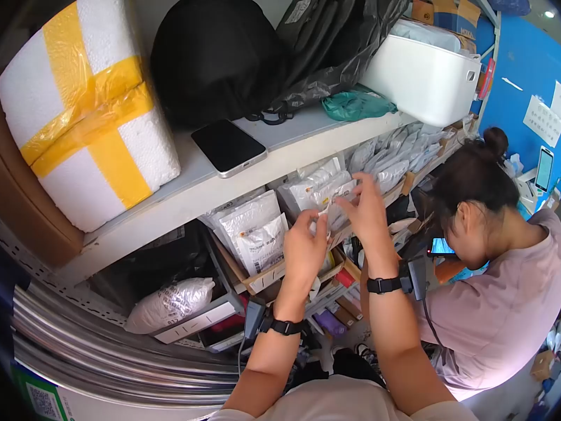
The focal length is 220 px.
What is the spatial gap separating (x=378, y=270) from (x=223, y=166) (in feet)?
0.921

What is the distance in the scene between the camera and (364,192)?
35.9cm

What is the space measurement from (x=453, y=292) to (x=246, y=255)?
37.6cm

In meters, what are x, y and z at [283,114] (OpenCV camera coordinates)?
(0.004, -0.159, 0.334)

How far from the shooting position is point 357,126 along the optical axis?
32.9 centimetres

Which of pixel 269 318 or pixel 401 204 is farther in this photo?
pixel 401 204

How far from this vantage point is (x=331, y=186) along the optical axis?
0.412m

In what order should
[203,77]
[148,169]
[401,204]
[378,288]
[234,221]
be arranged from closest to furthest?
1. [148,169]
2. [203,77]
3. [378,288]
4. [234,221]
5. [401,204]

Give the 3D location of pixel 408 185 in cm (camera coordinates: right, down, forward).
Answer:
(37.3, -7.2, 54.5)

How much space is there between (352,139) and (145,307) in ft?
1.549

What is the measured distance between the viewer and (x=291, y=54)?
32.4 centimetres

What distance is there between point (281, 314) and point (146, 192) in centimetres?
27.4

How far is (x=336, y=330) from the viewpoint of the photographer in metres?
1.164

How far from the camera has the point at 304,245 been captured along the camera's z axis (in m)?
0.344

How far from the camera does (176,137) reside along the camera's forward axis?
0.327 m

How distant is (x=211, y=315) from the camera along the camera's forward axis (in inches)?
14.80

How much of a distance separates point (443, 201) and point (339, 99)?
0.998ft

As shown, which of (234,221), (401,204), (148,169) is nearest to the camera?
(148,169)

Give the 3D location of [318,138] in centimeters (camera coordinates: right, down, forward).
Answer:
(5.6, -10.8, 30.5)

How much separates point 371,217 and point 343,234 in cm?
13.5

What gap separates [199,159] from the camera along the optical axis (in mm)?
280
